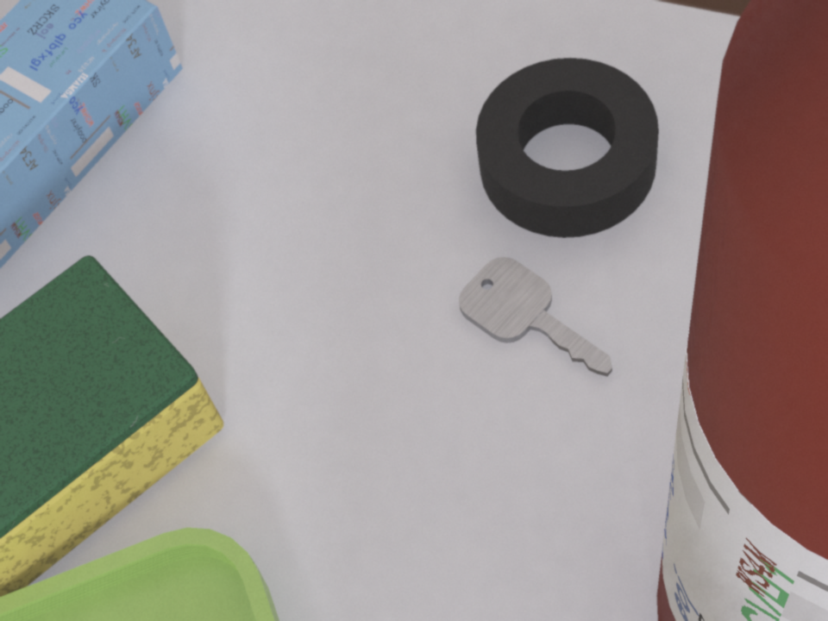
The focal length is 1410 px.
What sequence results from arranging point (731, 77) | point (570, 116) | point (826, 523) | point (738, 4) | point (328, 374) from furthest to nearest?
point (738, 4), point (570, 116), point (328, 374), point (826, 523), point (731, 77)

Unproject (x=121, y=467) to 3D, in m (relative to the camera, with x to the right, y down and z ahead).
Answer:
(-0.086, 0.046, 0.417)

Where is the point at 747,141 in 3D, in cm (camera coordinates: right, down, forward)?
(4.5, -2.3, 19.2)

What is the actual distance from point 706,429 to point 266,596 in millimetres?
185

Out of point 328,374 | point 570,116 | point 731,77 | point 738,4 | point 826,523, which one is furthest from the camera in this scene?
point 738,4

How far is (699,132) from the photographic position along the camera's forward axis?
1.571 feet

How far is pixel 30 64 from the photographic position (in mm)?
480

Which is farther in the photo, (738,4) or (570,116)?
(738,4)

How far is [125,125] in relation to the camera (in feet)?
1.65

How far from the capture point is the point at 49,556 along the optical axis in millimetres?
423

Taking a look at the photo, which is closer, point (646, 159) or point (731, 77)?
point (731, 77)

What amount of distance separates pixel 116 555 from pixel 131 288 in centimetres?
10.0

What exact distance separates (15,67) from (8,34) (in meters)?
0.02

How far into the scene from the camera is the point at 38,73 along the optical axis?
0.48m

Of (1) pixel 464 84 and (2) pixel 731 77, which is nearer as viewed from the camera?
(2) pixel 731 77

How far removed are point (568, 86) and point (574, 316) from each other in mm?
79

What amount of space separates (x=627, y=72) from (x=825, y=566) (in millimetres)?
277

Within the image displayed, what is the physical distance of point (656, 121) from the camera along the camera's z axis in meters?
0.46

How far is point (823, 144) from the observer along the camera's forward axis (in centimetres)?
17.9

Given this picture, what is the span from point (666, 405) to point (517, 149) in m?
0.10

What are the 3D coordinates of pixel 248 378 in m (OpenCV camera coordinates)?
(-0.053, 0.022, 0.453)

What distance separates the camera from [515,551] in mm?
415

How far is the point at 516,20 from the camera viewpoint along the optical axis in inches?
20.13
